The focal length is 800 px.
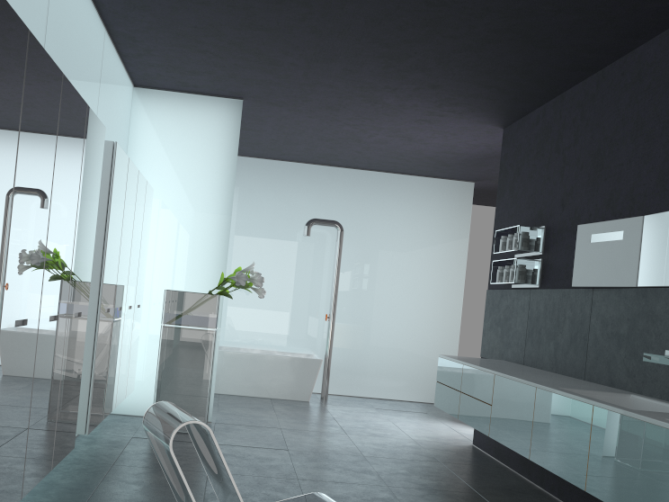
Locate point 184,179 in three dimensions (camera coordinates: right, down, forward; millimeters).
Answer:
(-1733, -825, 9216)

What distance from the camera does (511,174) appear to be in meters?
9.25

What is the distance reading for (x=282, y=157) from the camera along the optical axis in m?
13.0

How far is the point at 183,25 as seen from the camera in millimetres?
6976

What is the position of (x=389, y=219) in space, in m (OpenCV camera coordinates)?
(0.92, -0.51, 13.41)

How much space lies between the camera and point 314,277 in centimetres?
1320

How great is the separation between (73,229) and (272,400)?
7344mm

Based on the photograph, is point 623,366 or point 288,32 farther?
point 288,32

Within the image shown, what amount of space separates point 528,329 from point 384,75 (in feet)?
9.56

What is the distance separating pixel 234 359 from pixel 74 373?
6760mm

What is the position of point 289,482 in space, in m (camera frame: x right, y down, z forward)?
(-0.38, 1.93, 6.54)

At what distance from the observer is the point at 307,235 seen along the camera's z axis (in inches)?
491

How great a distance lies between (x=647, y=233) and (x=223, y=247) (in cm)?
485

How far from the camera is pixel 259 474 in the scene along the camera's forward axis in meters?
6.72

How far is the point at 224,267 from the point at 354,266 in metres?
4.39

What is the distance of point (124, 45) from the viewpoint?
7.70 metres

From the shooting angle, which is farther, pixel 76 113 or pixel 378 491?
pixel 378 491

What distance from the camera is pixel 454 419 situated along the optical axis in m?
11.6

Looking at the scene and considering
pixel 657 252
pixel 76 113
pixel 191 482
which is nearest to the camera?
pixel 76 113

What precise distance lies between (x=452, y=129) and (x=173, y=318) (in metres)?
4.18

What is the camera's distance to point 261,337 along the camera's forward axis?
42.8 ft

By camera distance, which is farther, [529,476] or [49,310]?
[529,476]

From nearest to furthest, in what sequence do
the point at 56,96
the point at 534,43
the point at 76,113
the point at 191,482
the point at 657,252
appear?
the point at 56,96 < the point at 76,113 < the point at 657,252 < the point at 191,482 < the point at 534,43
